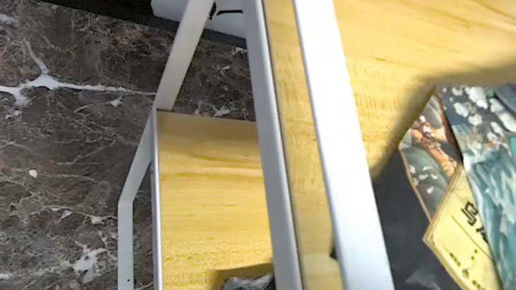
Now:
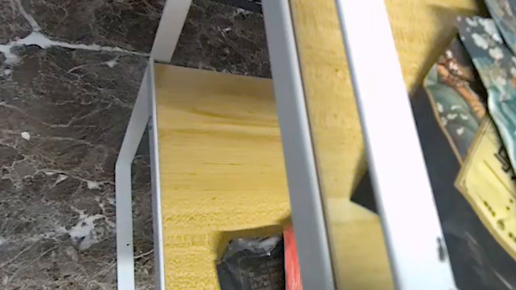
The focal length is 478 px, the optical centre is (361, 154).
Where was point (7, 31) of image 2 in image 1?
[17, 74]
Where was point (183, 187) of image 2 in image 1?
[182, 228]
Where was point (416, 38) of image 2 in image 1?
[387, 105]
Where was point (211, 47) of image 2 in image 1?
[210, 85]
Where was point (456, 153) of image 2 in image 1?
[425, 210]
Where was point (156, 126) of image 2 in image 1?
[157, 169]
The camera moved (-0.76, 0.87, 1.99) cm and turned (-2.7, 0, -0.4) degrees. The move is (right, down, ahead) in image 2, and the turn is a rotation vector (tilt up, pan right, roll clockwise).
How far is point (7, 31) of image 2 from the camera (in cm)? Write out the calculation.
Match in image 1: (17, 74)
Lens distortion: small, but non-square pixels can throw off triangulation
Estimated depth ≈ 40.0 cm
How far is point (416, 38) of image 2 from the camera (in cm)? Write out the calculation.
Match in image 1: (387, 105)
Lens distortion: small, but non-square pixels can throw off triangulation
Estimated depth ≈ 14.2 cm
